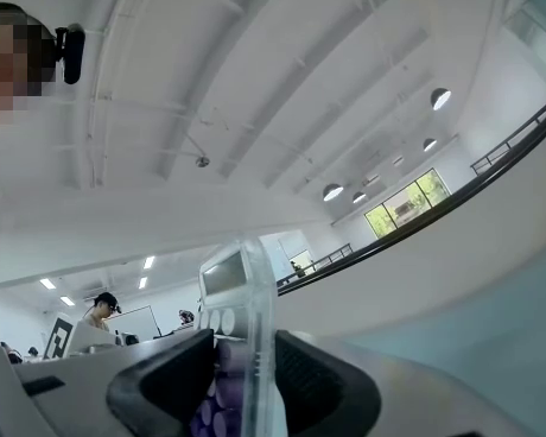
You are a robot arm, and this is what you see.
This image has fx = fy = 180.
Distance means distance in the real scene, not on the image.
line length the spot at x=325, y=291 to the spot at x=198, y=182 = 341 cm.
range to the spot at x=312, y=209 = 624 cm.
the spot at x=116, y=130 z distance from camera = 172 cm.
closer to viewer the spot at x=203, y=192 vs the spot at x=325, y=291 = The spot at x=325, y=291.
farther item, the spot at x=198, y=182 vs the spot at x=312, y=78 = The spot at x=198, y=182.
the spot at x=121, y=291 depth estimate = 405 cm.
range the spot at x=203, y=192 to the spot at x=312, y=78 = 293 cm.
